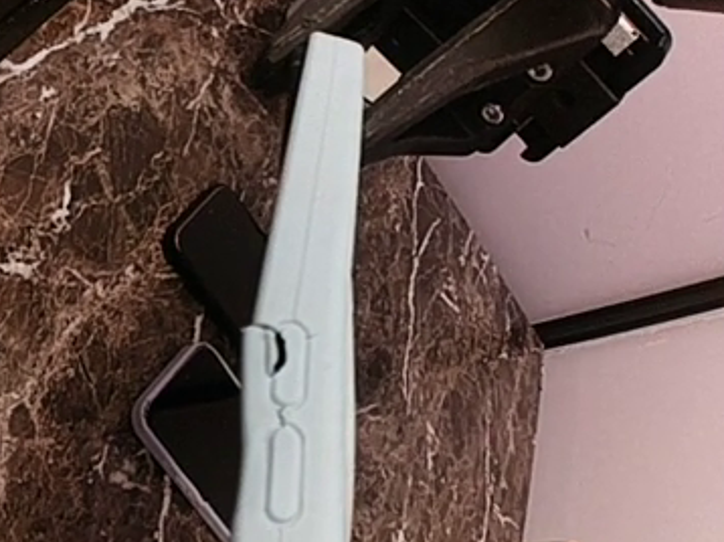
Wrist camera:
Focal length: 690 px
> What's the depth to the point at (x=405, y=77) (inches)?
5.7 in
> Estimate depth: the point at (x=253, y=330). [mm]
82 mm
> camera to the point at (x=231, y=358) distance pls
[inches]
17.0 in
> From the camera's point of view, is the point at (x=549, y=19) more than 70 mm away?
yep
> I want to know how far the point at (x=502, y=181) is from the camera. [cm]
82.0 cm
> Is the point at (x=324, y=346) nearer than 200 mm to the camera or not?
yep
